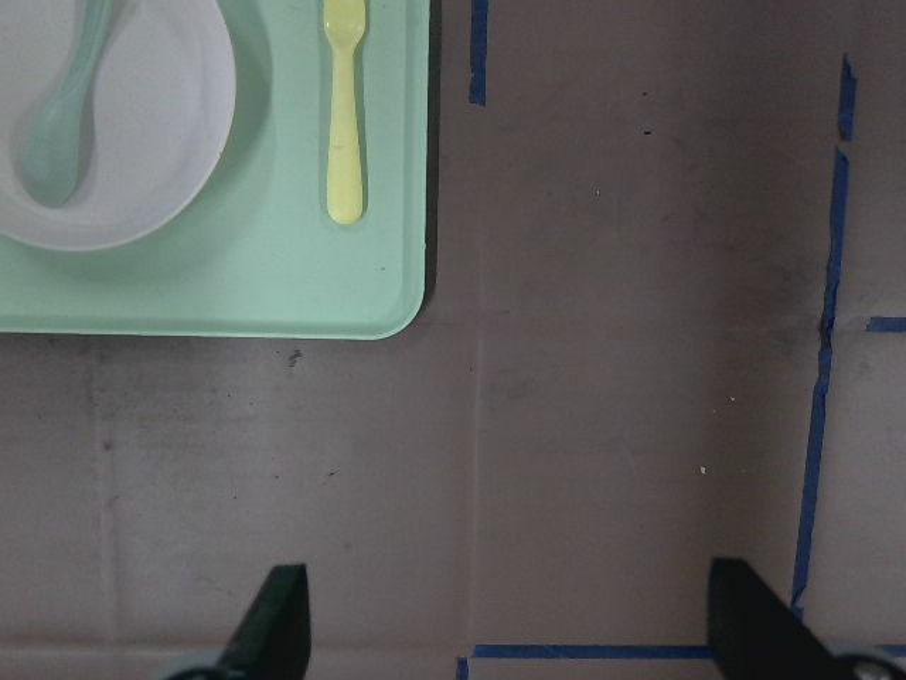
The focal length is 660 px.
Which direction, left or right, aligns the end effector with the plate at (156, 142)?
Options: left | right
left

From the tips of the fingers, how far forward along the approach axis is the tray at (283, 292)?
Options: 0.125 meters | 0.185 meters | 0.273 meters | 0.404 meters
0.273 meters

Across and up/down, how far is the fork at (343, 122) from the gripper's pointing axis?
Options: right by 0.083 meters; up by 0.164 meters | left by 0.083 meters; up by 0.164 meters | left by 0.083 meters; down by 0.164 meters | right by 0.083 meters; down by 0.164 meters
left by 0.083 meters; up by 0.164 meters

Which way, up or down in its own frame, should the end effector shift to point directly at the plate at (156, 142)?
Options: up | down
up

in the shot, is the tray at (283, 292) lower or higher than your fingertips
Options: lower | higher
higher

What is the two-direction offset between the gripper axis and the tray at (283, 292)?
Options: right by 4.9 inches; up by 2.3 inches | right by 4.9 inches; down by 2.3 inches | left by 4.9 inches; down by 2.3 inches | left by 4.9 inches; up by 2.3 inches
left by 4.9 inches; up by 2.3 inches

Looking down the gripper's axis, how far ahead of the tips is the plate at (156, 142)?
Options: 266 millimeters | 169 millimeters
266 millimeters

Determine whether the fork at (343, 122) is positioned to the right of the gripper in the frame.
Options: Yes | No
No

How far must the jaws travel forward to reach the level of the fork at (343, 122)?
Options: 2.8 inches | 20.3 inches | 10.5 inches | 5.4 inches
10.5 inches

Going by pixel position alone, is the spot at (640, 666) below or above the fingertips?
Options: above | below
below

